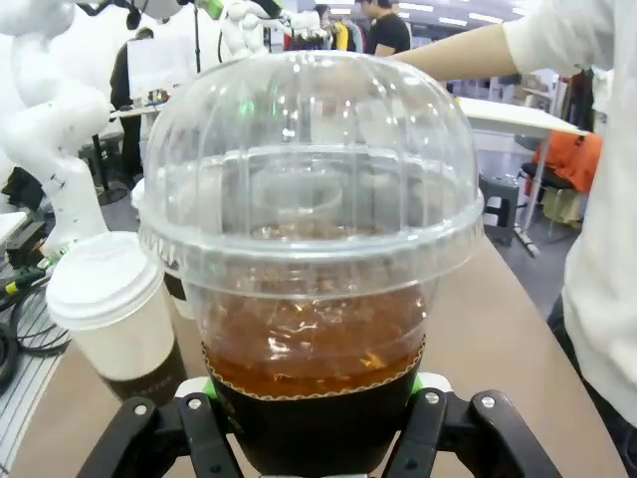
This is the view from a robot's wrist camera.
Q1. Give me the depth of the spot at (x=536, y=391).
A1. 30.2 cm.

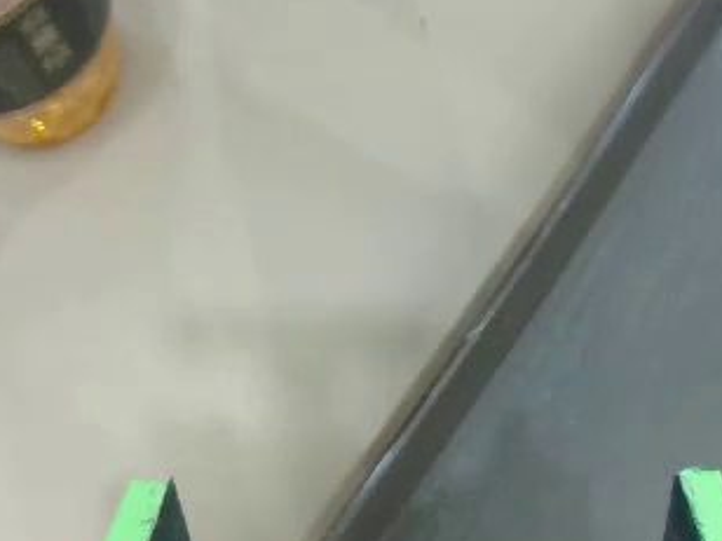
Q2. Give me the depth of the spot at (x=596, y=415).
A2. 27.9 cm.

